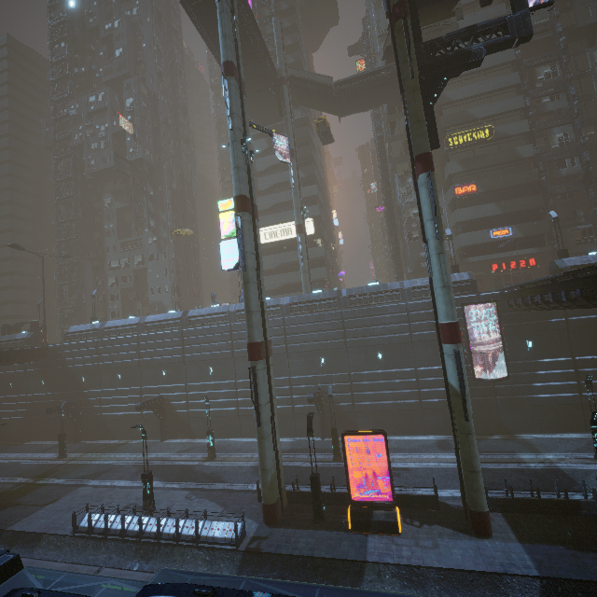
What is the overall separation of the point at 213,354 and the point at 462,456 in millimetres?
24699

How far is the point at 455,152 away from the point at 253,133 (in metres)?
28.7

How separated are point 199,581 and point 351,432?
9.77m

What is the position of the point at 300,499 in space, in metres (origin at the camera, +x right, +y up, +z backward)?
(0.14, -12.40, -18.41)

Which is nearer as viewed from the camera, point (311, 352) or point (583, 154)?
point (311, 352)

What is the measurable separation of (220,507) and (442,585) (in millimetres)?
12788

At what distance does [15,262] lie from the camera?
203ft

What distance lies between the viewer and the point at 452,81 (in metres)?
37.2

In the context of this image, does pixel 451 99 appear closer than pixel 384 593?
No

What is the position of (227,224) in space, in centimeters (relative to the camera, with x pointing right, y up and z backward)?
(-461, 479, -1928)

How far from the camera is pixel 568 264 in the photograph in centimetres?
2502

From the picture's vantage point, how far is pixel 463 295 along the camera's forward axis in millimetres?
26734

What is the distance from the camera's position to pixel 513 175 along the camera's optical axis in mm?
34469

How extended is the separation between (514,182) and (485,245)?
778 centimetres

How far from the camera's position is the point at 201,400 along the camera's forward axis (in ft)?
106

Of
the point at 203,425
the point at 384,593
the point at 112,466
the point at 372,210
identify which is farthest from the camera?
the point at 372,210

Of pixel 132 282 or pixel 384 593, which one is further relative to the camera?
pixel 132 282

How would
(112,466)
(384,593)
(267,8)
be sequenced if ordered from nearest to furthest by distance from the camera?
(384,593) < (112,466) < (267,8)

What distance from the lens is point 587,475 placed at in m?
18.1

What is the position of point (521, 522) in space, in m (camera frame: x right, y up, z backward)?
(11.07, -11.12, -14.80)

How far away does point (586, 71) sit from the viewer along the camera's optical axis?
35531 millimetres

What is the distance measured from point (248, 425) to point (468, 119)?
1717 inches

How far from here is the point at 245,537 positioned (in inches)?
627
